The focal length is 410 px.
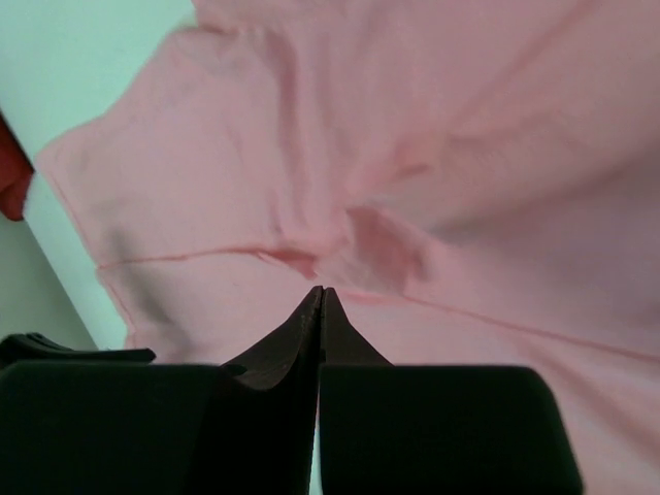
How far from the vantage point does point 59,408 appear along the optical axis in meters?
0.032

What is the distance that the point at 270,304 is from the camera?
29.4 centimetres

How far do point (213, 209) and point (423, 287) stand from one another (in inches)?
6.36

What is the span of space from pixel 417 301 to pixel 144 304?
352 mm

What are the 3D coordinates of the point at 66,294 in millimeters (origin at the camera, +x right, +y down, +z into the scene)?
(-471, 86, 692)

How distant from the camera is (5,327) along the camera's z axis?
24.92 inches

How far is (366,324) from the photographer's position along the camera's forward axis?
241 millimetres

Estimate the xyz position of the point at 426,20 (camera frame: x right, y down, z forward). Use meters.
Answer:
(0.033, -0.084, 0.150)

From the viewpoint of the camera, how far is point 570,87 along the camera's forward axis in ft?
0.434

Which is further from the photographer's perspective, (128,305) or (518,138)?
(128,305)

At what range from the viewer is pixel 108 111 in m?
0.319

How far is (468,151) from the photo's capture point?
0.530 ft

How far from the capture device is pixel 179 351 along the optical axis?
44.3cm

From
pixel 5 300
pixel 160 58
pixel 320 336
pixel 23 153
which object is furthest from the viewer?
pixel 5 300

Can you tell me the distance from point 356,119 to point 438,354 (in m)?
0.129

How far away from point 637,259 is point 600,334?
0.119ft

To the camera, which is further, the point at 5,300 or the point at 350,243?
the point at 5,300

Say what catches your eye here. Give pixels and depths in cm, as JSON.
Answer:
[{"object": "cloth", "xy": [381, 242], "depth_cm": 20.8}]
